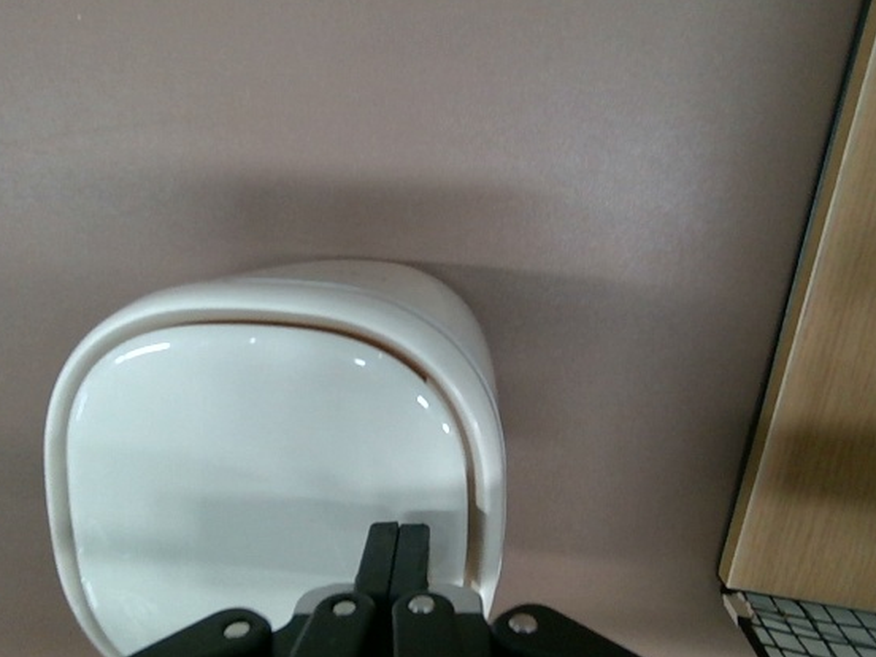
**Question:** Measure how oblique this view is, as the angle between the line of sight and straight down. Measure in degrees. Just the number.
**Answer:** 13

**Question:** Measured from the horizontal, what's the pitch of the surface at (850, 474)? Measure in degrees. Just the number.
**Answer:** 1

